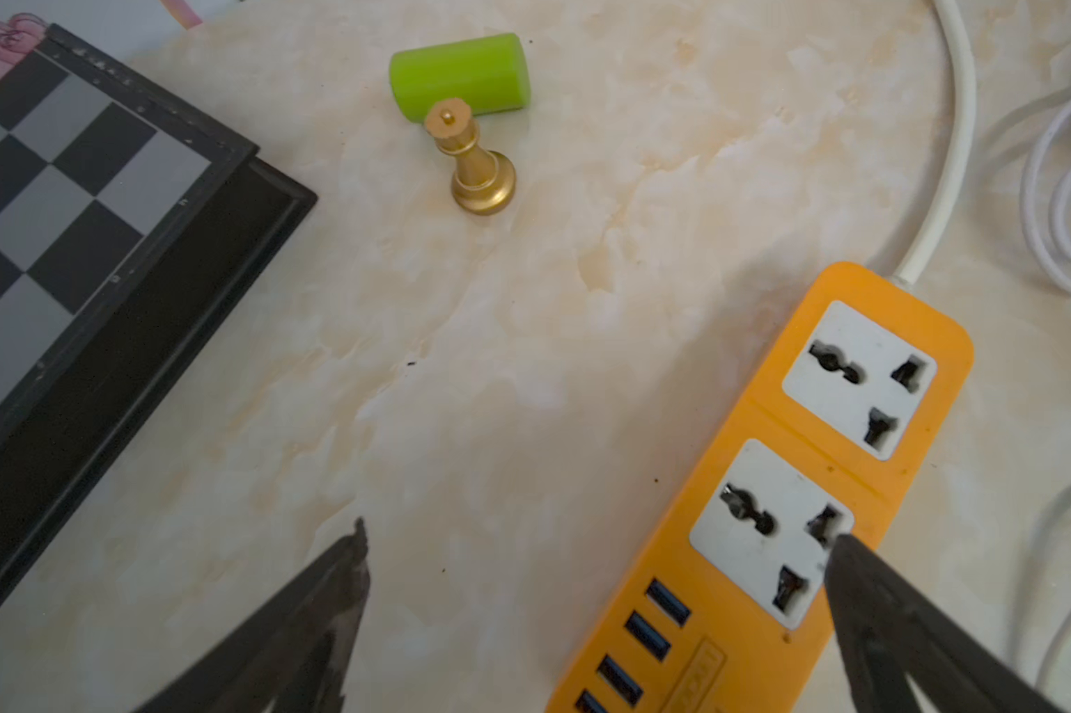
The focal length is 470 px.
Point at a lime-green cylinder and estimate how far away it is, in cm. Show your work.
Location: (473, 70)
Opposite edges: (393, 91), (526, 68)
Span in the image = √((526 − 393)² + (91 − 68)²) = 135 px
Real span ≈ 5.9 cm
Depth = focal length × real span / span in the image = 470 × 5.9 / 135 = 20.5 cm
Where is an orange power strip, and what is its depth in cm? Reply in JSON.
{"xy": [714, 629], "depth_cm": 12.7}
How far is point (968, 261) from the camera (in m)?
0.177
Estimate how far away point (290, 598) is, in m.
0.076
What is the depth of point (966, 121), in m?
0.195
